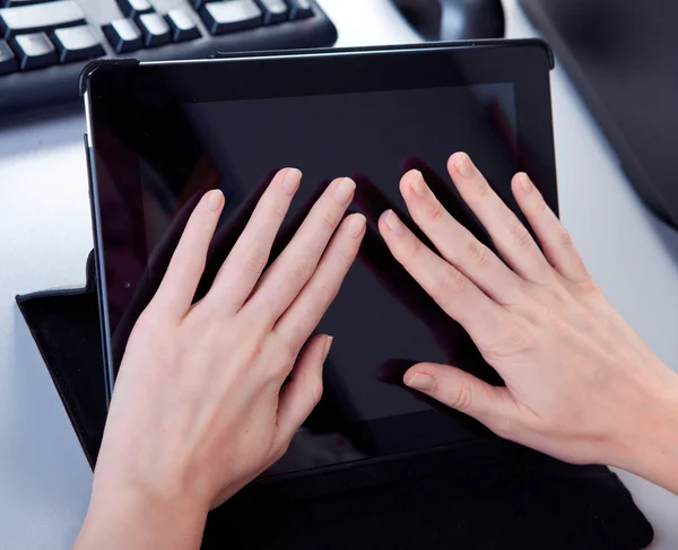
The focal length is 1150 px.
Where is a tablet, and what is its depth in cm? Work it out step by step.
Pixel: (327, 142)
Edges: (86, 139), (554, 207)
Apparent size = sqrt((554 - 86)^2 + (207 - 139)^2) = 473 px
Physical size ≈ 22.9 cm
Depth = focal length * physical size / apparent size = 1150 * 22.9 / 473 = 55.7 cm
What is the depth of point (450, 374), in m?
0.56
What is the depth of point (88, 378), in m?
0.56
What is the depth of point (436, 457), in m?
0.56
